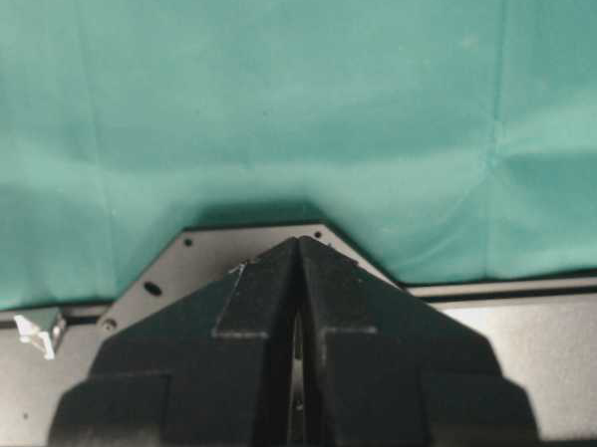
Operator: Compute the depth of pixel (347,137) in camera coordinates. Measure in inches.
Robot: approx. 15.2 inches
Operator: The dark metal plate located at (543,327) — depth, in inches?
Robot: approx. 17.7 inches
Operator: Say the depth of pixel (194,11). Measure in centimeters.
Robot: approx. 35.3 centimeters
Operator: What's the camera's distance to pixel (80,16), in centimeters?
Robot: approx. 35.3 centimeters
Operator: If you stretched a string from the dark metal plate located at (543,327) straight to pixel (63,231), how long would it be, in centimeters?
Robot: approx. 32.8 centimeters
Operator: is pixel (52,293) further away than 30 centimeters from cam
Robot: yes
